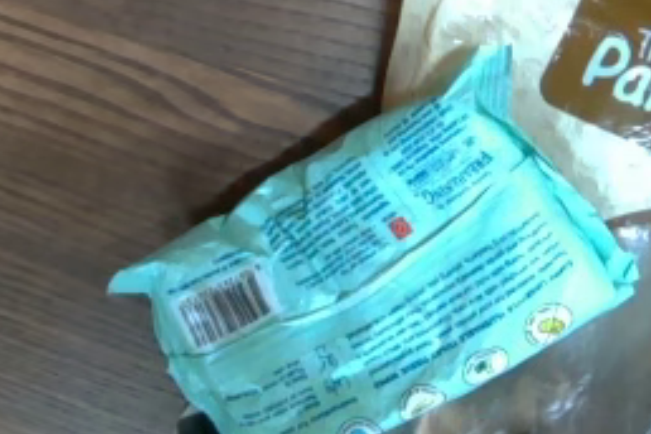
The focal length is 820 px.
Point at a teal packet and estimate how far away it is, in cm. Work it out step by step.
Position in the image: (412, 258)
Edges: (189, 397), (557, 171)
Apparent span = √((557 - 189)² + (397 - 171)²) = 432 px
Real span ≈ 11.4 cm
Depth = focal length × real span / apparent span = 820 × 11.4 / 432 = 21.6 cm
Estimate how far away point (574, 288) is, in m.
0.204
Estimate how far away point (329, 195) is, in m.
0.222
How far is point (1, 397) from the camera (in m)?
0.280
